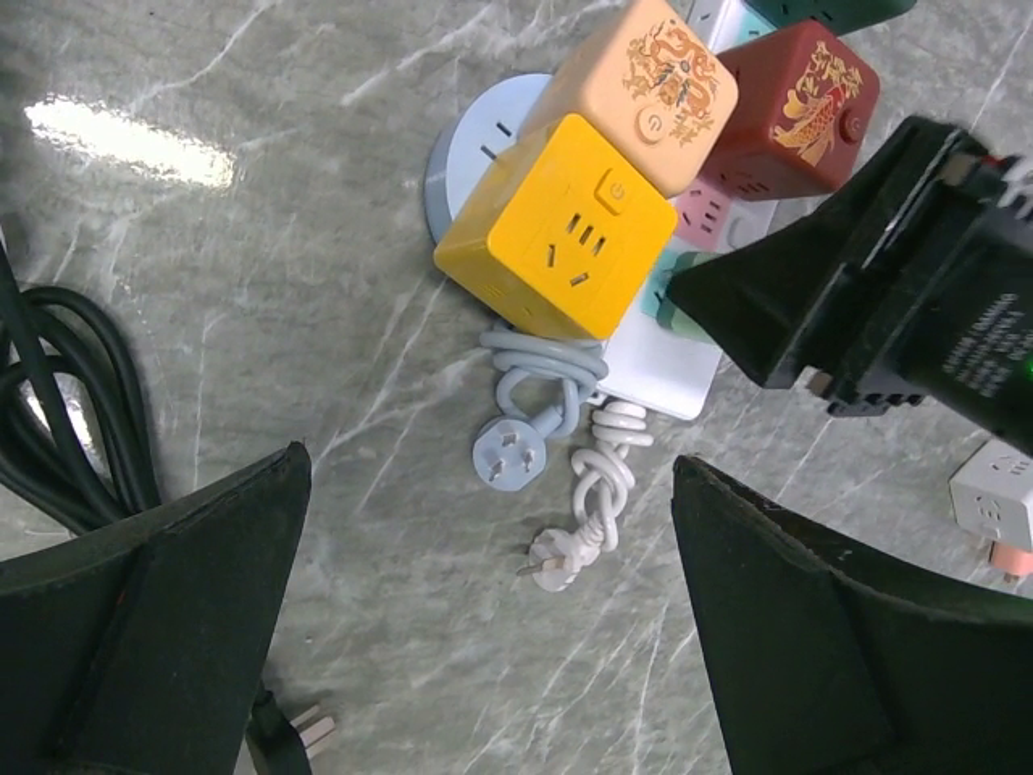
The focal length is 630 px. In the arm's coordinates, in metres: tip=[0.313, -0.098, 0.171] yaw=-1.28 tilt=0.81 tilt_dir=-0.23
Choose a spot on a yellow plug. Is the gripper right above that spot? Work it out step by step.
Yellow plug: pixel (557, 238)
Going straight down, the gripper lands at: (341, 367)
Error right in the image ≈ 0.054 m
Error up in the image ≈ 0.056 m
Image right, in the arm's axes = (cos(yaw), sin(yaw)) = (cos(-1.28), sin(-1.28)) = (0.287, -0.958)
Image up, in the arm's axes = (-sin(yaw), cos(yaw)) = (0.958, 0.287)
Move = error right × image right + error up × image up = 0.054 × (0.287, -0.958) + 0.056 × (0.958, 0.287) = (0.069, -0.036) m
Target = tip + move = (0.313, -0.098) + (0.069, -0.036) = (0.382, -0.134) m
Length of the move = √(0.069² + (-0.036)²) = 0.078 m
Lined up (within 0.02 m)? 0.078 ≥ 0.02, so no
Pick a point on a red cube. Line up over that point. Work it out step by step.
Red cube: pixel (791, 138)
Going straight down, the gripper lands at: (341, 367)
Error right in the image ≈ 0.167 m
Error up in the image ≈ 0.099 m
Image right, in the arm's axes = (cos(yaw), sin(yaw)) = (cos(-1.28), sin(-1.28)) = (0.287, -0.958)
Image up, in the arm's axes = (-sin(yaw), cos(yaw)) = (0.958, 0.287)
Move = error right × image right + error up × image up = 0.167 × (0.287, -0.958) + 0.099 × (0.958, 0.287) = (0.143, -0.132) m
Target = tip + move = (0.313, -0.098) + (0.143, -0.132) = (0.456, -0.230) m
Length of the move = √(0.143² + (-0.132)²) = 0.195 m
Lined up before the move (within 0.02 m)? 0.195 ≥ 0.02, so no
